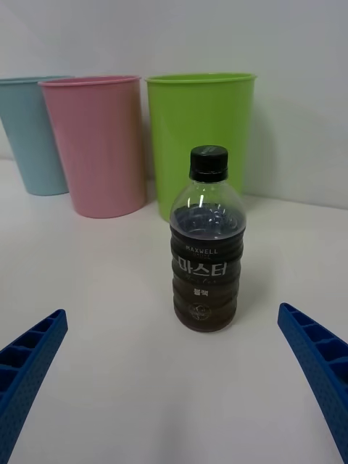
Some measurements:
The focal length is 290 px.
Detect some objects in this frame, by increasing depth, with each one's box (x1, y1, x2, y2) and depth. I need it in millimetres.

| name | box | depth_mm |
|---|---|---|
| black coffee bottle | [170, 146, 246, 331] | 230 |
| green plastic bin | [146, 73, 256, 220] | 374 |
| pink plastic bin | [39, 75, 146, 218] | 430 |
| light blue plastic bin | [0, 77, 68, 196] | 529 |

